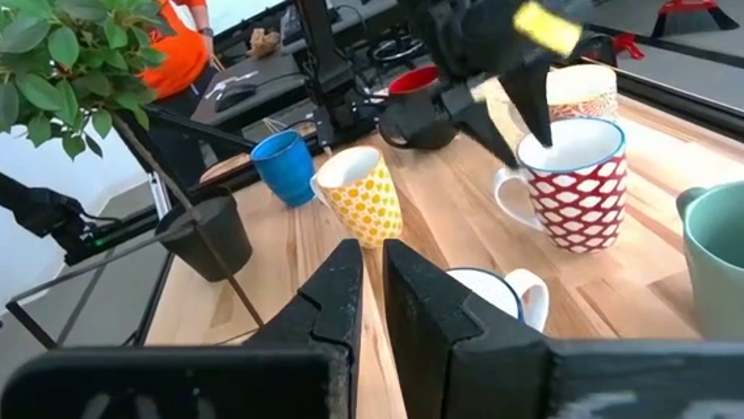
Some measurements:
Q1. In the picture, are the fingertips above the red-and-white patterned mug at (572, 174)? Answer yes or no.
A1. No.

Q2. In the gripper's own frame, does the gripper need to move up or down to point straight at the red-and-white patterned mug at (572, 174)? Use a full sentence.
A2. In the gripper's frame, pointing straight at the red-and-white patterned mug at (572, 174) requires the gripper to move down.

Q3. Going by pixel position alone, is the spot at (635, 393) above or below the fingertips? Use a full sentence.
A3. The spot at (635, 393) appears below the fingertips in the photo.

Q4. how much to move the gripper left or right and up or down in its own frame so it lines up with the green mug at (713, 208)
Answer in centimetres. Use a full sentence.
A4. Aligning the claw with the green mug at (713, 208) in the end effector's frame takes 24.5 centimetres to the right and 6.1 centimetres down.

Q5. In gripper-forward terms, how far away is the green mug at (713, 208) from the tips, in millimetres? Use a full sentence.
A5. Counting only the direction the gripper points, the green mug at (713, 208) is ahead of the jaw tips by 167 millimetres.

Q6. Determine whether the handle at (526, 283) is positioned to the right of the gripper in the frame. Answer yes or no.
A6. Yes

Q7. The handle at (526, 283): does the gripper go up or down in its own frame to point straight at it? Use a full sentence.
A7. For pointing at the handle at (526, 283), the required vertical shift in the gripper's frame is down.

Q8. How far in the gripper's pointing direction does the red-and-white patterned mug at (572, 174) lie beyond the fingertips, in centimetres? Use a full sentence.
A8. Along the tool axis, the red-and-white patterned mug at (572, 174) sits beyond the tool tip by 23.0 centimetres.

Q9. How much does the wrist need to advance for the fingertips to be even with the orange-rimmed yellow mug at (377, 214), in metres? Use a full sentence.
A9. The fingertips would draw even with the orange-rimmed yellow mug at (377, 214) after a forward move of 0.358 metres.

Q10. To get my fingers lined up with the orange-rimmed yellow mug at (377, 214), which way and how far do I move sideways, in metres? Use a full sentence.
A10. To line the gripper up with the orange-rimmed yellow mug at (377, 214), it needs to move 0.037 metres to the right.

